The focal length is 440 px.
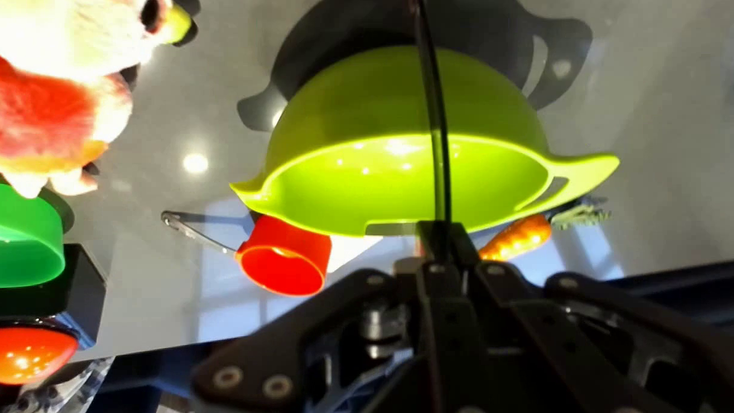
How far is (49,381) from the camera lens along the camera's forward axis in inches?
36.23

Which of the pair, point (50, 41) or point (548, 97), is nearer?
point (50, 41)

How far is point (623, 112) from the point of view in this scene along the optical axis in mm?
400

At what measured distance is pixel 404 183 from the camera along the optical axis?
355 millimetres

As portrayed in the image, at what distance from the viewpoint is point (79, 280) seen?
0.449 metres

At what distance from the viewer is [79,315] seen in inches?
17.58

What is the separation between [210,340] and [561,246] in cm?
58.2

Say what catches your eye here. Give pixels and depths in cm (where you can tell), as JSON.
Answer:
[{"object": "lime-green plastic bowl", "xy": [364, 113], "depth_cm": 20.3}, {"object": "red measuring cup", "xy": [285, 258]}]

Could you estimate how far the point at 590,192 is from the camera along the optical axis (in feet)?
1.693

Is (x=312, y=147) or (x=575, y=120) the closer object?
(x=312, y=147)

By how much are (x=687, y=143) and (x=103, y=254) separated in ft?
2.051

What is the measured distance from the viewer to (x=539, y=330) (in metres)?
0.094

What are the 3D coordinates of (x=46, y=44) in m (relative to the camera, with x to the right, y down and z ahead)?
(-0.142, -0.072, 0.195)

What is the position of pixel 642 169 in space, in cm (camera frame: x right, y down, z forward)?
(30.3, -4.1, 48.9)

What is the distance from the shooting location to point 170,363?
2.075 metres

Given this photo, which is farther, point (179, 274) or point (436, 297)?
point (179, 274)

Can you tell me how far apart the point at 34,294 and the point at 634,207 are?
0.671 m

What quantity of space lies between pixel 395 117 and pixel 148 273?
437 mm
